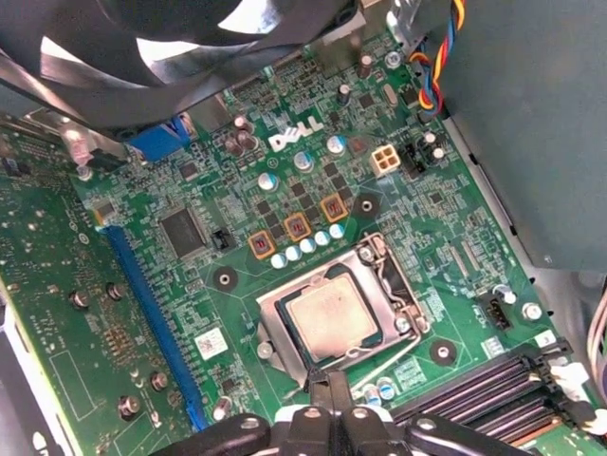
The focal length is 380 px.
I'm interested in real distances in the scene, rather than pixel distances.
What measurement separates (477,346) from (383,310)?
1.86 inches

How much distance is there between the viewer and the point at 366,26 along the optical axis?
0.551 ft

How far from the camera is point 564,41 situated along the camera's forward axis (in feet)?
0.34

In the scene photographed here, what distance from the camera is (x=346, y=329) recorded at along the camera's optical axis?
0.17 meters

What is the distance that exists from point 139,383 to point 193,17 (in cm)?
12.8

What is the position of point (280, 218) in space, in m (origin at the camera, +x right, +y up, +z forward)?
(-0.011, 0.007, 0.180)

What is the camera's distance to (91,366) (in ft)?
0.41

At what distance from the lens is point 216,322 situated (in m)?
0.18

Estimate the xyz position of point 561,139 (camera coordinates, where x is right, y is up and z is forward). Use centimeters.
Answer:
(8.5, 3.1, 12.3)

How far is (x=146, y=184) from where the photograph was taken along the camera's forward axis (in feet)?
0.60

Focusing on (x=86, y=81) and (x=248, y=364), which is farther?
(x=248, y=364)

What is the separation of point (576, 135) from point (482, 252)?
70 mm

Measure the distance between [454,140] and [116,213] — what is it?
0.17 m

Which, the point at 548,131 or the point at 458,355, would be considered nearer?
the point at 548,131

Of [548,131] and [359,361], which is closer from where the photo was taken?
[548,131]

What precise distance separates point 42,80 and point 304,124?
4.33 inches

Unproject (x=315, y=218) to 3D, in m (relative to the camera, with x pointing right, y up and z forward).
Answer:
(0.005, 0.007, 0.179)

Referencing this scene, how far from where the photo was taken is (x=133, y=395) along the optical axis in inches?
5.35

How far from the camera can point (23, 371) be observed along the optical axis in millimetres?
108

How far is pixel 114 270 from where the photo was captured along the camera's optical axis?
164mm

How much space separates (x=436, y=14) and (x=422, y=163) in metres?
0.06
